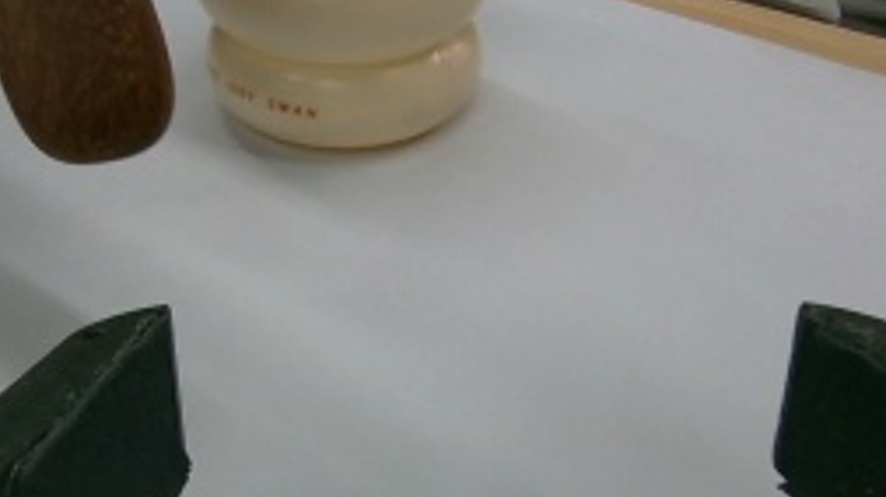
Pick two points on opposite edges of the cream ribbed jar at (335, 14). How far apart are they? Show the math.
Real span ≈ 9.0 cm
Edge pixels: (208, 14), (478, 14)
Span in pixels = 478 - 208 = 270 px
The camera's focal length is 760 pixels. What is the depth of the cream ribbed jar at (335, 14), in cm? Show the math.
Distance from the camera = focal length · real span / span in pixels = 760 · 9.0 / 270 = 25.3 cm
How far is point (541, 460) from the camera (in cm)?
18.0
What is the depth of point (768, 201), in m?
0.258
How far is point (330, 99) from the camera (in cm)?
25.1
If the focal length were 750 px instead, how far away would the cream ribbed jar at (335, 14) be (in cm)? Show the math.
Distance from the camera = focal length · real span / span in pixels = 750 · 9.0 / 270 = 25.0 cm
